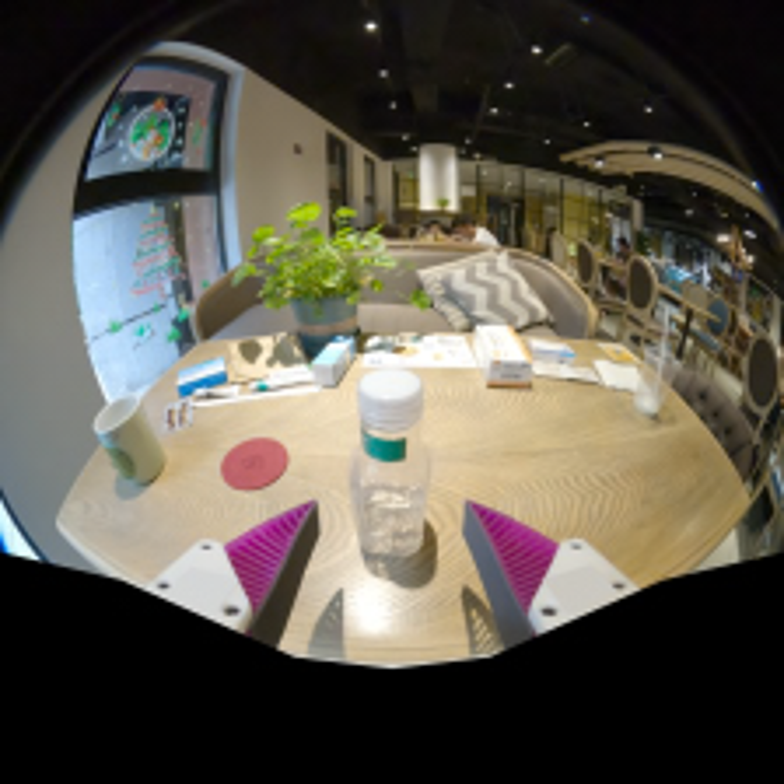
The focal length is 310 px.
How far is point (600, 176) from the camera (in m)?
3.767
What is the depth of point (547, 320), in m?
1.264
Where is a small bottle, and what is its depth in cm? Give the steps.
Pixel: (390, 470)
Endpoints: (355, 463), (428, 463)
Size in pixels = 428 − 355 = 73 px
True size ≈ 5.1 cm
Depth = focal length × true size ÷ size in pixels = 310 × 5.1 ÷ 73 = 21.7 cm
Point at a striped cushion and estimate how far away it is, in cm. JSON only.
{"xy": [491, 292], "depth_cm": 123.2}
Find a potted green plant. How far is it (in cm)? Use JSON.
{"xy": [323, 278], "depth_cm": 49.0}
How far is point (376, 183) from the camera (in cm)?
501.2
